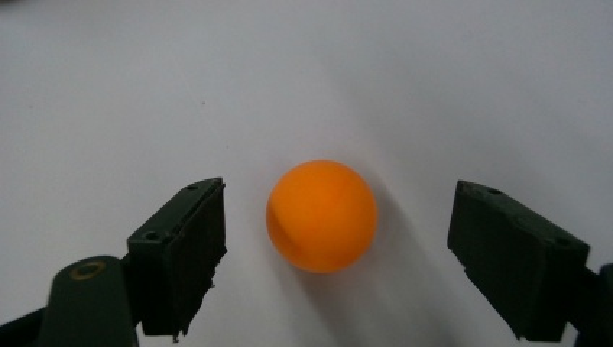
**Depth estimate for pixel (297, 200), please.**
I'd say 0.10m.

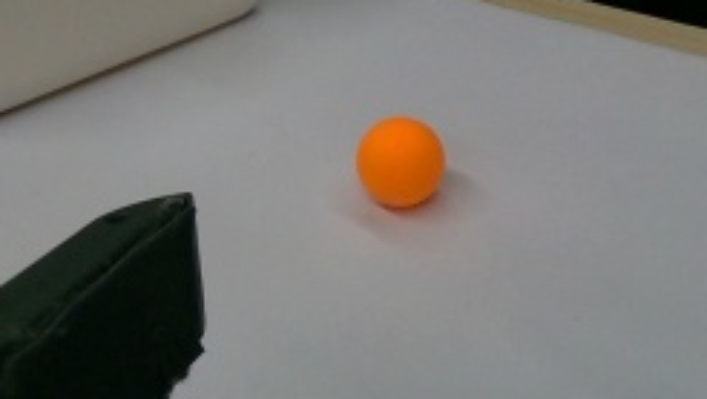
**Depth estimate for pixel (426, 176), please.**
I'd say 0.27m.

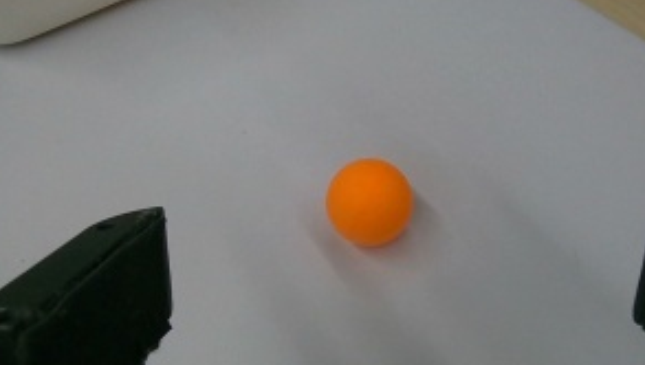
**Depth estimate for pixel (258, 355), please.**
I'd say 0.21m.

